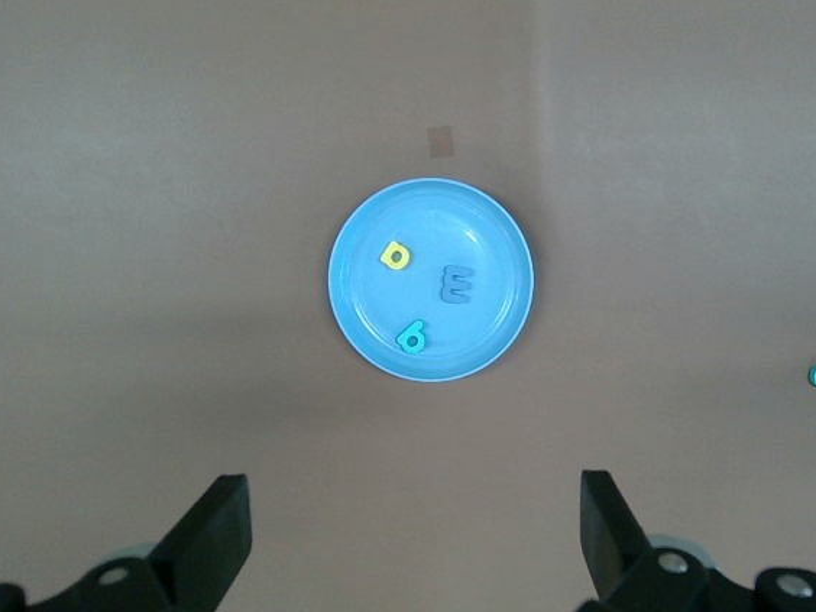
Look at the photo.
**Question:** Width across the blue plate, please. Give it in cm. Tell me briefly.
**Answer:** Close to 19.8 centimeters.

